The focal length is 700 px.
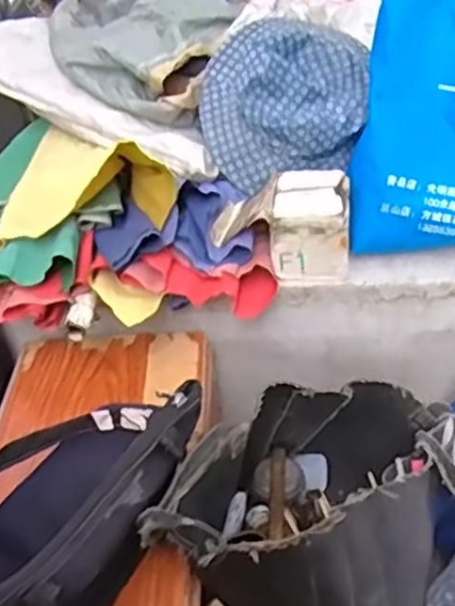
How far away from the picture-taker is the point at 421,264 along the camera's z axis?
884mm

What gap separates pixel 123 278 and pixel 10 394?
0.222 m

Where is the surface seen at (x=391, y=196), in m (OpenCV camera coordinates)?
(0.198, -0.129, 0.834)

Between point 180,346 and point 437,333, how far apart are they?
1.115ft

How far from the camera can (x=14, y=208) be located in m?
0.993

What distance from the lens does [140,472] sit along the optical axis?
0.652m

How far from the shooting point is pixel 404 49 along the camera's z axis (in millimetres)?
795

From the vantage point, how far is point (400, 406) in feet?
2.569

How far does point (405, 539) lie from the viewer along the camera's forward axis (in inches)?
26.60

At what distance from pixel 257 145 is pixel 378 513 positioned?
0.520 m

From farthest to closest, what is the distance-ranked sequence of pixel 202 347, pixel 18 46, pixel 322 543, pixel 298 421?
pixel 18 46 → pixel 202 347 → pixel 298 421 → pixel 322 543

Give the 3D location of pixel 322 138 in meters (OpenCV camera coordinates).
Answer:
(0.126, -0.217, 0.919)

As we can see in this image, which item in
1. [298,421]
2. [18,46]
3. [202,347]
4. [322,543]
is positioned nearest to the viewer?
[322,543]

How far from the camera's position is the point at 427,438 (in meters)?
0.723

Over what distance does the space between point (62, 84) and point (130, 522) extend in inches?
29.23

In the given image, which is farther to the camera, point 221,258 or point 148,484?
point 221,258

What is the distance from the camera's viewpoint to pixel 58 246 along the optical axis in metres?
0.900

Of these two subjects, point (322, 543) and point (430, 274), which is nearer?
point (322, 543)

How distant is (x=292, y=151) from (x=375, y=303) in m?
0.234

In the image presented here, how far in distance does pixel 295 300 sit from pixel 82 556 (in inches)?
16.90

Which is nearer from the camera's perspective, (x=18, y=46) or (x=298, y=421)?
(x=298, y=421)

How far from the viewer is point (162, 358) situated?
0.930m

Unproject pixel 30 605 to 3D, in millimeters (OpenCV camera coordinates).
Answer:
(-157, 242, 564)
